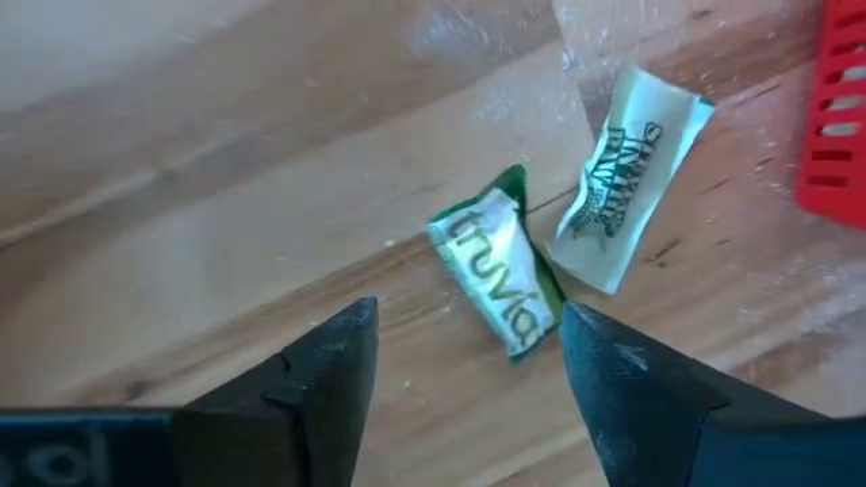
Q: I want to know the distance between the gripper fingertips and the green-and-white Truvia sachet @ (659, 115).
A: Approximately 0.080 m.
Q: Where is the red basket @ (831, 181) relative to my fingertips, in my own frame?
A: 0.102 m right / 0.031 m up / 0.026 m forward.
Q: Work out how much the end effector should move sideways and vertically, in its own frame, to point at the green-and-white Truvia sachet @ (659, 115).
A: 0.054 m right / 0.048 m up.
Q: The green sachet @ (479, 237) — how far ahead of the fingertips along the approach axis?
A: Approximately 0.018 m.
